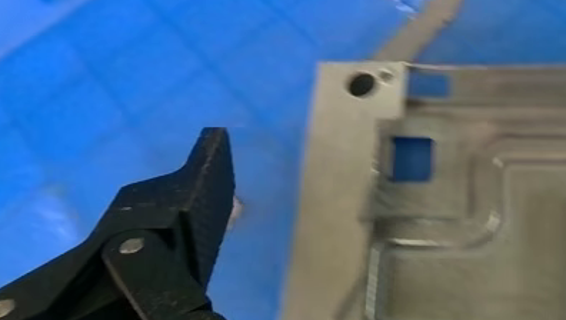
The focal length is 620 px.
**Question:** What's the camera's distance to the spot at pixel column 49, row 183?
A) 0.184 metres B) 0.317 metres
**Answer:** B)

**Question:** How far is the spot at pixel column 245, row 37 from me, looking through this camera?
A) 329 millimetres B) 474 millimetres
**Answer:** A)

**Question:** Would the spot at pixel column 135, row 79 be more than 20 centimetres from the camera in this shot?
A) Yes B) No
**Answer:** A)

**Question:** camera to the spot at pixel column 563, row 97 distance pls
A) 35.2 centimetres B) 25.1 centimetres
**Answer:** B)

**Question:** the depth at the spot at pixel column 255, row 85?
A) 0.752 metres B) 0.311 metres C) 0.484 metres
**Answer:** B)

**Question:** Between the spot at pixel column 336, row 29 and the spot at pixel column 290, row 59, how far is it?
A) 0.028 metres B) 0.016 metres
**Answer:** A)

